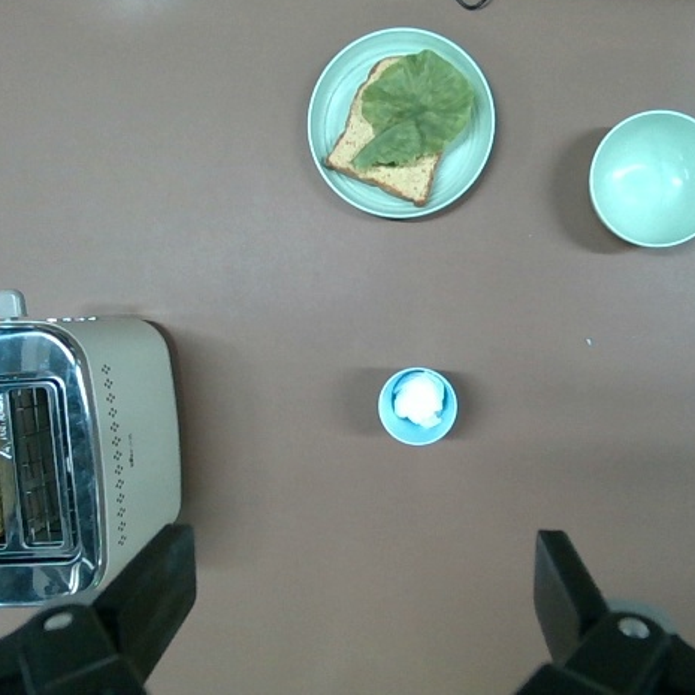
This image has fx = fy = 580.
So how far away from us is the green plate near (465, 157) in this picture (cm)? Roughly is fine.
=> 62
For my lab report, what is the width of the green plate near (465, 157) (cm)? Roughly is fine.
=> 20
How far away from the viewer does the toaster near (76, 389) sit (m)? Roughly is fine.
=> 0.50
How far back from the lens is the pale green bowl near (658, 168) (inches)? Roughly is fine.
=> 24
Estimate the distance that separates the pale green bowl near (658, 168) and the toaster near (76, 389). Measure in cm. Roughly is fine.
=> 61
